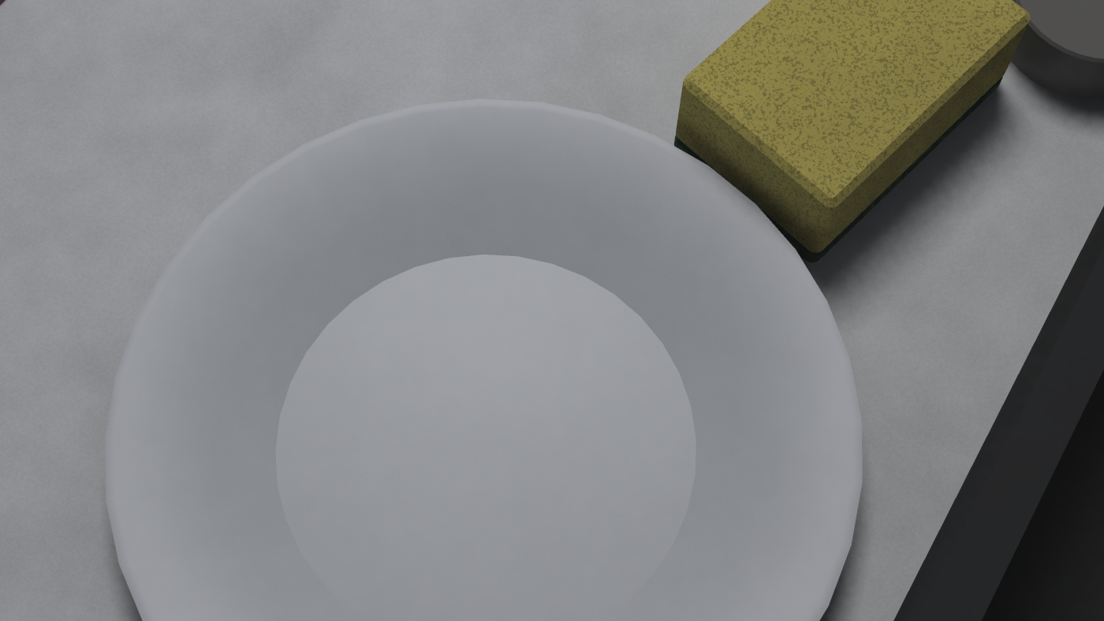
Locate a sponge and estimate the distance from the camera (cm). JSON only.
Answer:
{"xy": [841, 102], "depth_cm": 49.8}

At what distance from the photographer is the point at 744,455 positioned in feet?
1.603

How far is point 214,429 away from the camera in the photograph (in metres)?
0.489

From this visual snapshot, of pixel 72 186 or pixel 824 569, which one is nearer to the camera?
pixel 824 569

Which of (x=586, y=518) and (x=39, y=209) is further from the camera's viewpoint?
(x=39, y=209)

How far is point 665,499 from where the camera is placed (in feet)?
1.603

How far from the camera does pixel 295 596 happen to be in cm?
47.4

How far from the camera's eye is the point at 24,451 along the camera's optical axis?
49.8 centimetres

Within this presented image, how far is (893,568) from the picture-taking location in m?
0.485

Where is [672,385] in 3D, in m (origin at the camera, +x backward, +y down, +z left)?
(-0.502, 0.022, -0.035)

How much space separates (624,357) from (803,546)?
0.253 ft

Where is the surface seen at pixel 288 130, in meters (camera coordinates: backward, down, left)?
(-0.539, -0.056, 0.082)

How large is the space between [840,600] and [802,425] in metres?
0.049

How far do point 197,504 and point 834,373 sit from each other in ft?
0.595

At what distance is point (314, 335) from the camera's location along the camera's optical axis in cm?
50.7

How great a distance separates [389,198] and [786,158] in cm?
11.8

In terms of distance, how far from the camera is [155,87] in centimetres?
54.5

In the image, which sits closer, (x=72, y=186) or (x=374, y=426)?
(x=374, y=426)
